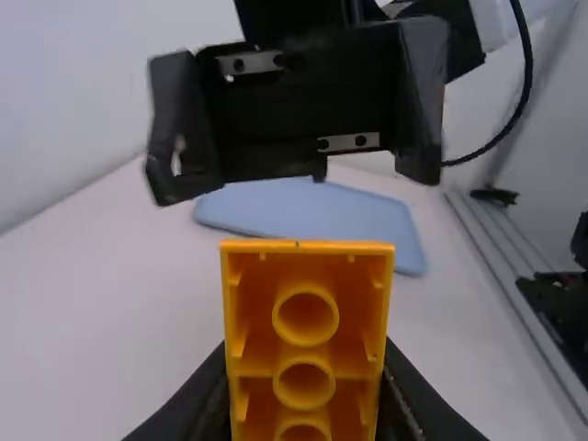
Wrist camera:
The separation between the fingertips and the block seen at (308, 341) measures 2.4 cm.
